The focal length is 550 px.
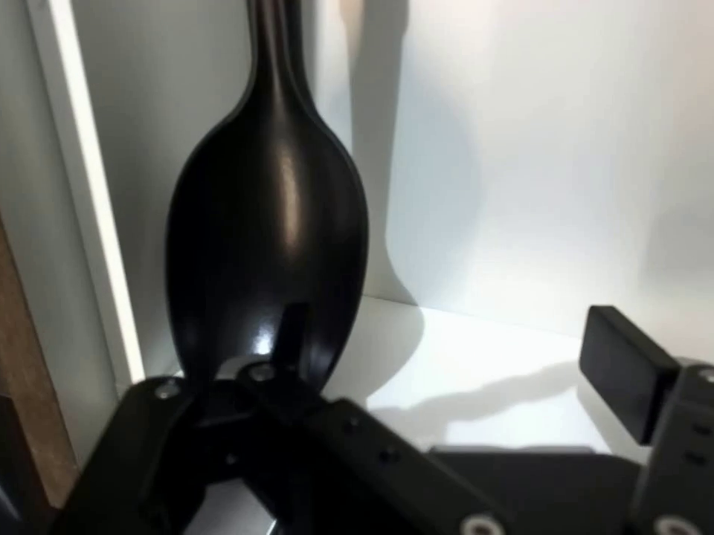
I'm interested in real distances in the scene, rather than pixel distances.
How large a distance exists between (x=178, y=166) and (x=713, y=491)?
6.15 inches

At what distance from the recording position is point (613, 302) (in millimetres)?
210

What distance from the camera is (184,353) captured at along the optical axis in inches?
6.50

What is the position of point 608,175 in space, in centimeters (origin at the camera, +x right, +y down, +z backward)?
(8.5, -3.1, -18.8)

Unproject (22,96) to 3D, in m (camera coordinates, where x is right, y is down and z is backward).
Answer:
(-0.081, -0.041, -0.130)

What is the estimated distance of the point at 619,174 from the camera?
187 mm

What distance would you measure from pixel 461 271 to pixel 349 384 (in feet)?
0.215

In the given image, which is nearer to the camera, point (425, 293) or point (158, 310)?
point (158, 310)

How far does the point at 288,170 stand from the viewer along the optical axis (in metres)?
0.149

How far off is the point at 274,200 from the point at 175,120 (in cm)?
4.6

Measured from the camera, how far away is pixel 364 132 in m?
0.204

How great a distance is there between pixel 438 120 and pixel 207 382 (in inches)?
4.67

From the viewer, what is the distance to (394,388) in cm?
19.8

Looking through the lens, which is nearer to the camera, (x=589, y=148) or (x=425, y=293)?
(x=589, y=148)

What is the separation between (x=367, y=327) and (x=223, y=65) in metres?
0.114

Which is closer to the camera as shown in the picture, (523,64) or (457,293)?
(523,64)

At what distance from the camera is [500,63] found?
181 millimetres

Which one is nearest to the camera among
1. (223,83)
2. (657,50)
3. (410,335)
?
(657,50)

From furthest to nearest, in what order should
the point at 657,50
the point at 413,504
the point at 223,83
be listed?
the point at 223,83, the point at 657,50, the point at 413,504

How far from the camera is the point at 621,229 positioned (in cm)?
19.6

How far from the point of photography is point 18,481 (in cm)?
198.5

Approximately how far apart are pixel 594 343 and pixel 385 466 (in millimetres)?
96

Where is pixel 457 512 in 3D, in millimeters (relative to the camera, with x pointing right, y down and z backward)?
(13, 32, -71)
